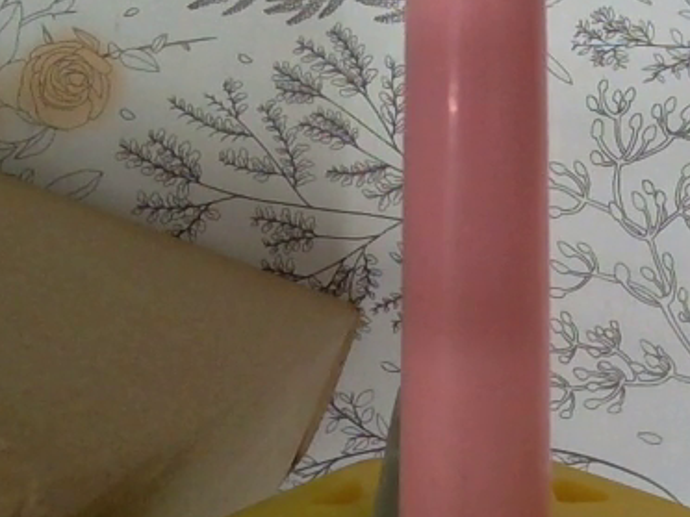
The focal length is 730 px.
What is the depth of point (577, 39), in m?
0.211
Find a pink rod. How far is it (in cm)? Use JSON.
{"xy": [475, 499], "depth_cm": 6.0}
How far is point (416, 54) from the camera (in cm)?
6.6
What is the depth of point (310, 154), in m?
0.210
